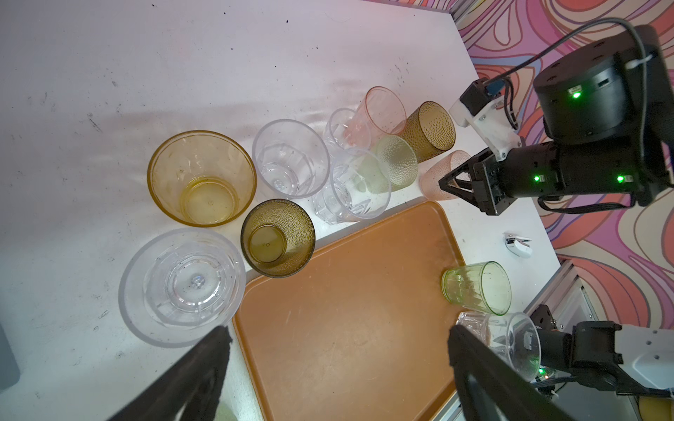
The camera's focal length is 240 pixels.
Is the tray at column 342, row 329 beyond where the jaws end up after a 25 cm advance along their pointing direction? no
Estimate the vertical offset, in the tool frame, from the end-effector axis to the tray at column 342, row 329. 19.2 cm down
